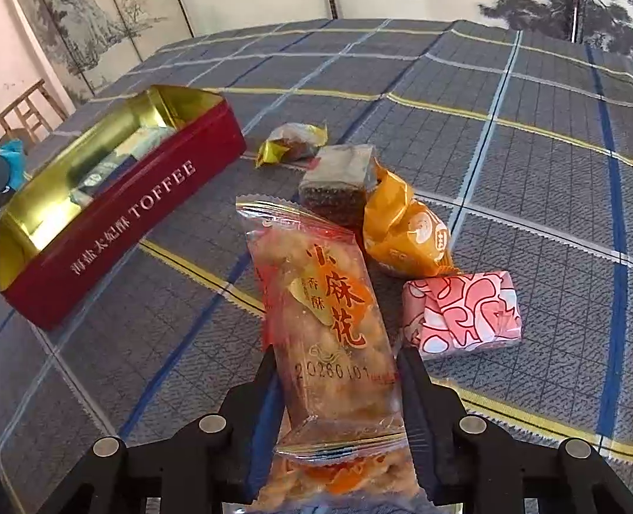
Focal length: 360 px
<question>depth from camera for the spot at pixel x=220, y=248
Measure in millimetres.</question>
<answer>Close to 227 millimetres.</answer>
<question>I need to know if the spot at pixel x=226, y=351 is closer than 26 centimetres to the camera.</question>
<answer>yep</answer>
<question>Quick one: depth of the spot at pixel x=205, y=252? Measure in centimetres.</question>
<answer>Approximately 22.9 centimetres.</answer>
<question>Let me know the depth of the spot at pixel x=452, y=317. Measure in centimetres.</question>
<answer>It's about 13.7 centimetres away.</answer>
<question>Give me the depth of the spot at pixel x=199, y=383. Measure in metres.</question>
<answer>Depth: 0.171 metres.</answer>
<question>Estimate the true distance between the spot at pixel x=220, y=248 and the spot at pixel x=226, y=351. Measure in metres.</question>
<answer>roughly 0.074 metres</answer>
